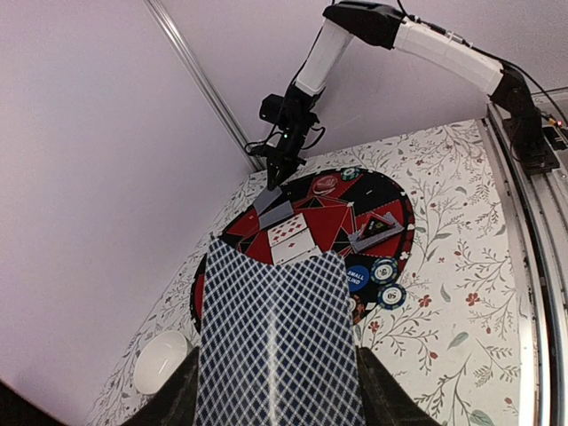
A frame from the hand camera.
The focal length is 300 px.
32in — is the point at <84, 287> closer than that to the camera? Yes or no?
Yes.
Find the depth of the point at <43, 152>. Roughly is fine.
19in or so.
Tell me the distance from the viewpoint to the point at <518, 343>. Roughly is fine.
Around 9in.
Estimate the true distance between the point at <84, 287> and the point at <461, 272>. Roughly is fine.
Best guess: 27in.
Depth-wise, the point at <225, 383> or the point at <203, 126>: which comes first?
The point at <225, 383> is the nearer one.
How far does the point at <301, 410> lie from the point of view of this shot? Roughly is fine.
3in, roughly.
